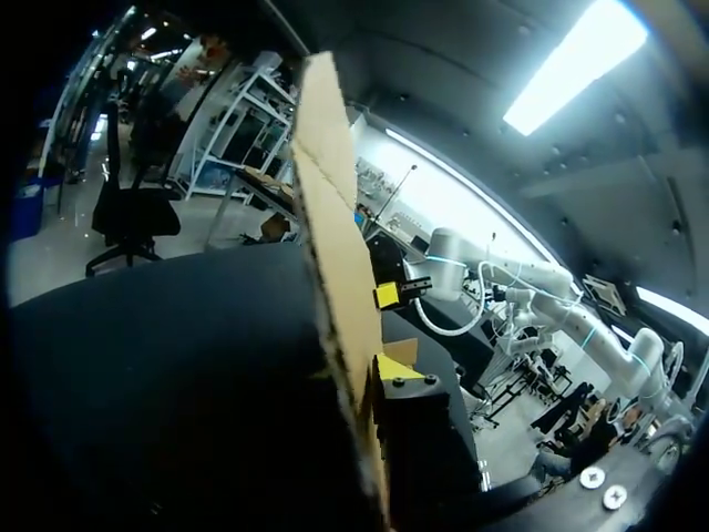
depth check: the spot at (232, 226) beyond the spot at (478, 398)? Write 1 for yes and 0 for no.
1

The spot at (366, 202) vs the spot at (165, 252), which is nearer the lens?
spot at (165, 252)

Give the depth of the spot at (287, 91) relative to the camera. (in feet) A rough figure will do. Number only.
7

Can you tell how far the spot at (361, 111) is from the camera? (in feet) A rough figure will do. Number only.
13

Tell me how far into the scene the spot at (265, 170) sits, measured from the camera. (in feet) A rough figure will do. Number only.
10

